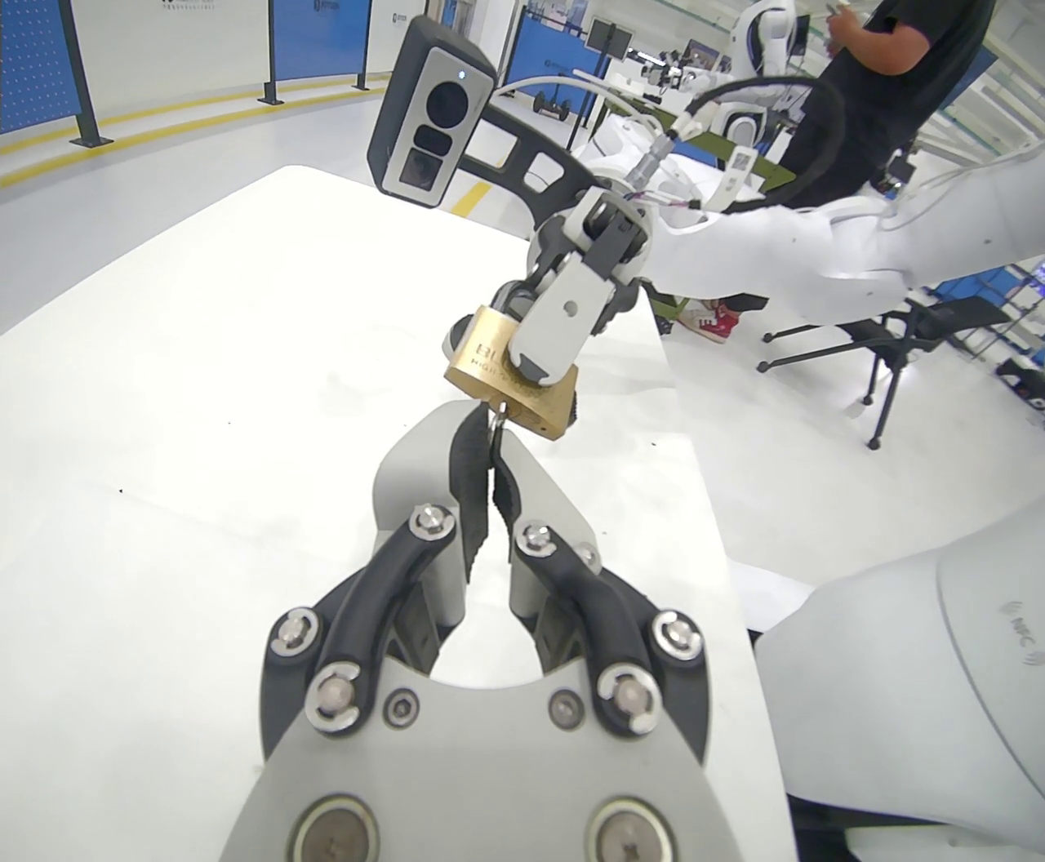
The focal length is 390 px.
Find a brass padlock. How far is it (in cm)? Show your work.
Position in the image: (480, 369)
Endpoints: (461, 339), (571, 405)
Span in pixels = √((571 − 461)² + (405 − 339)²) = 128 px
Actual span ≈ 4.3 cm
Distance = focal length × actual span ÷ span in pixels = 390 × 4.3 ÷ 128 = 13.1 cm
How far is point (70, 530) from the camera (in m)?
0.194
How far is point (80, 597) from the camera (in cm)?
17.7
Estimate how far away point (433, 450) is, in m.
0.100
